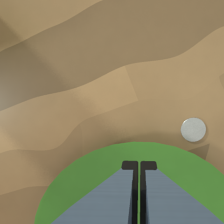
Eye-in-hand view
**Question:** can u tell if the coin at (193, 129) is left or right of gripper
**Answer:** Right!

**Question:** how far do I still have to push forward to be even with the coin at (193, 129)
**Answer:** Something like 72 mm.

